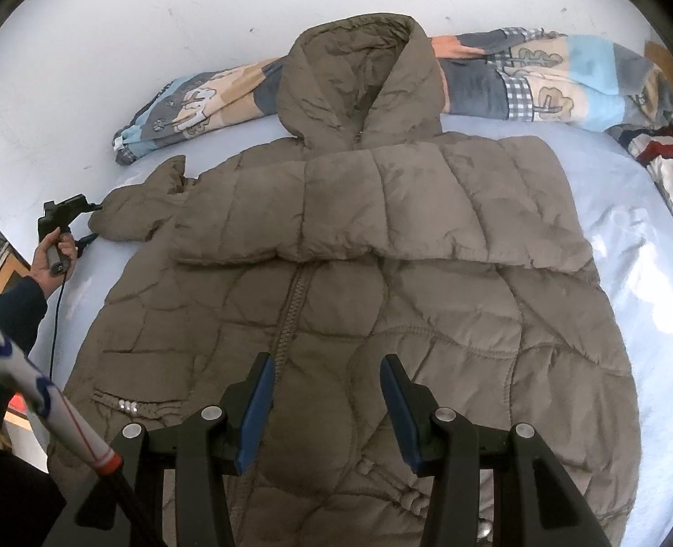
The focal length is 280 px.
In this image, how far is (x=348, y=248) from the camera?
0.649 feet

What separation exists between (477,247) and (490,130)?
1.198 ft

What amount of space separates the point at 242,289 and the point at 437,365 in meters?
0.157

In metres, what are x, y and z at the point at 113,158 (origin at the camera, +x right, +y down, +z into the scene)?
(-0.800, -0.432, 0.708)

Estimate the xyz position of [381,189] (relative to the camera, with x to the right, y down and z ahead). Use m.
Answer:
(0.038, -0.071, 0.228)

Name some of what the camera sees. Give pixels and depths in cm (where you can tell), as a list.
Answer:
- light blue bed sheet [625,200]
- olive-brown puffer jacket [358,264]: 20.3 cm
- hood [358,65]: 39.9 cm
- rolled patterned blanket [534,82]

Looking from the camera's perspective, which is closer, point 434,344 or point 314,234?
point 434,344

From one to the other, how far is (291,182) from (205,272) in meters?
0.118

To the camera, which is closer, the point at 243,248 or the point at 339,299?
the point at 339,299

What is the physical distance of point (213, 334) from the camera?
7.74 inches

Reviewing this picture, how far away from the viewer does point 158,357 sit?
0.191 m

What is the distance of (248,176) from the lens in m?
0.270

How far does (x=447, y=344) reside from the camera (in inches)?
6.11

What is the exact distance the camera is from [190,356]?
188mm

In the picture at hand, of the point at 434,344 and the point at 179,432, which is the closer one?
the point at 179,432

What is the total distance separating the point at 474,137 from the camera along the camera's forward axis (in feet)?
1.078

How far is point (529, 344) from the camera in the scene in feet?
0.472

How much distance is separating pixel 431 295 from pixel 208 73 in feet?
3.635
